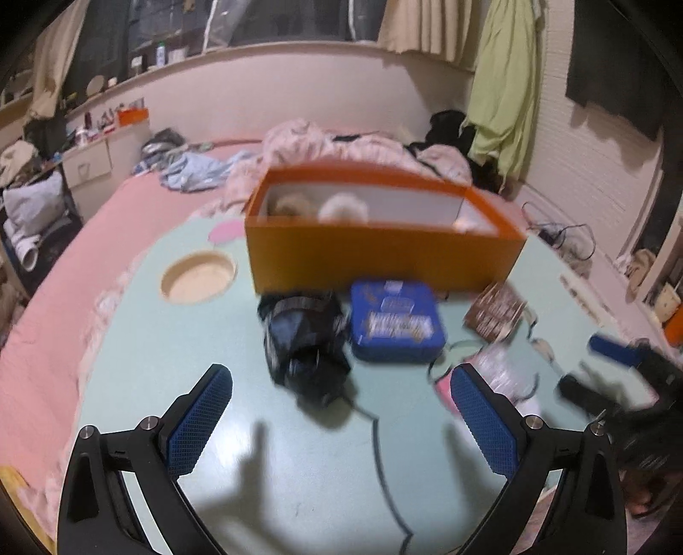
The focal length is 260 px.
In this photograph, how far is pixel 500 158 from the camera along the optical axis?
2.739ft

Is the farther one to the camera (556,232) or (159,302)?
(556,232)

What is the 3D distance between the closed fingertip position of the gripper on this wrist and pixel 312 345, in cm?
1.9

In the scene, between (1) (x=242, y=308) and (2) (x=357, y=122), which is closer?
(1) (x=242, y=308)

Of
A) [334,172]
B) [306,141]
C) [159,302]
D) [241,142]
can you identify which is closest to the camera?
[159,302]

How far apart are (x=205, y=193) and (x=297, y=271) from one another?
765mm

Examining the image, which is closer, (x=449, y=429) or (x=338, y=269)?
(x=449, y=429)

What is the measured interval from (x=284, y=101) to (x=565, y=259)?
4.626ft

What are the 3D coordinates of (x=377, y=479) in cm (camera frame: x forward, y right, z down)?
(10.8, 1.8, 9.6)

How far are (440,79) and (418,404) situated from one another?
1.567 metres

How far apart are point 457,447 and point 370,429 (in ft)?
0.173

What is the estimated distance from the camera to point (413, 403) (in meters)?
0.142

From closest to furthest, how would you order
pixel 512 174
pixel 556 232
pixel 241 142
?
pixel 556 232
pixel 512 174
pixel 241 142

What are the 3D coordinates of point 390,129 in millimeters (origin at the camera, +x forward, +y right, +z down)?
(1230, 270, -870)

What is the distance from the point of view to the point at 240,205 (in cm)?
50.3

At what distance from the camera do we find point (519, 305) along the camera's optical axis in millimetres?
186

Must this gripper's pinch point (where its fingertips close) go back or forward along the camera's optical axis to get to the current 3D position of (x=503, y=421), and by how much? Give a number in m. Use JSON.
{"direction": "back", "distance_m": 0.069}

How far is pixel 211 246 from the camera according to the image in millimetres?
246

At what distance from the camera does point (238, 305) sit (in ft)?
0.625

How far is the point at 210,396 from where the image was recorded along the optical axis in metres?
0.085

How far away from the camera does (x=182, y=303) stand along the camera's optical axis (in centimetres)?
18.7

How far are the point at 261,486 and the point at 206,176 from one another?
95.3 centimetres

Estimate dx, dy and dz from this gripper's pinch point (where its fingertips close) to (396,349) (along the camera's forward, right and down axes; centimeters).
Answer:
(2.2, 3.3, 0.1)

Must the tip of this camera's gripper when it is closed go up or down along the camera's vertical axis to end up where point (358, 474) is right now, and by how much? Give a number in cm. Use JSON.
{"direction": "down", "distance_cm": 5.9}

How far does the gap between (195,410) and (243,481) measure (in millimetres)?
63

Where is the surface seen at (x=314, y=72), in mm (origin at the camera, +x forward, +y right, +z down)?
(976, -131, -1080)

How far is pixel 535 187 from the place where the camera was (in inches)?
32.30
